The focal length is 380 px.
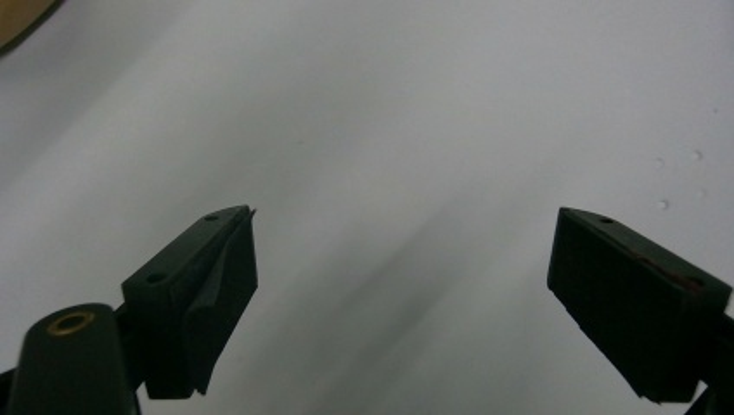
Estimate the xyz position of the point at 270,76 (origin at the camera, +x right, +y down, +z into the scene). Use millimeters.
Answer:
(-35, -48, 136)

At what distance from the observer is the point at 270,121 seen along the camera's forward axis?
0.444ft

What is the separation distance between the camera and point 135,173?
0.134m

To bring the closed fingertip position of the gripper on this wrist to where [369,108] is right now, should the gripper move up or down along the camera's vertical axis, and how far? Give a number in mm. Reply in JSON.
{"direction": "up", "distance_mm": 44}

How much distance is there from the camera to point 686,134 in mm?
139

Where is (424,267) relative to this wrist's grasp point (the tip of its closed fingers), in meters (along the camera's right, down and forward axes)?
(0.011, 0.014, 0.021)

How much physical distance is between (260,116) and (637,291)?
121 mm

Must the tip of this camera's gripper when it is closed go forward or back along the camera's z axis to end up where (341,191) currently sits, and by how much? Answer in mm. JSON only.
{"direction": "forward", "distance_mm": 21}

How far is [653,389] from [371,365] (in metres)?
0.085

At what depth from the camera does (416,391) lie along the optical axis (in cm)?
13.2

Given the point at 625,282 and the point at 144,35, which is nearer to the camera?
the point at 625,282

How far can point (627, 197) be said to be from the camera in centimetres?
13.8

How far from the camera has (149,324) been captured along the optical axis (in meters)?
0.063

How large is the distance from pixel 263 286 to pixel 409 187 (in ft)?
0.205

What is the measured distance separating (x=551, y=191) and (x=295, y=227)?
0.094 metres

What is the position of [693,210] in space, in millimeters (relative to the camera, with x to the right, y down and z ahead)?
(121, 1, 138)

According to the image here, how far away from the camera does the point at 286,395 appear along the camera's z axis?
0.430ft

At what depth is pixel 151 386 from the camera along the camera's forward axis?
6.6 centimetres

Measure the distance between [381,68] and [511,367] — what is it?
0.117 m

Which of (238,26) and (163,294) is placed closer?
(163,294)

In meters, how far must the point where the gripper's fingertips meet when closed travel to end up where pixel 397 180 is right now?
0.028

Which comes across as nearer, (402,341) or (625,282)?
(625,282)

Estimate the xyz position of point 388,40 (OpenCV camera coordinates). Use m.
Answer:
(0.008, -0.061, 0.137)

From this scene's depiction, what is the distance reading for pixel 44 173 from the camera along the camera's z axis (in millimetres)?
133

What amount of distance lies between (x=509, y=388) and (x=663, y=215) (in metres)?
0.085
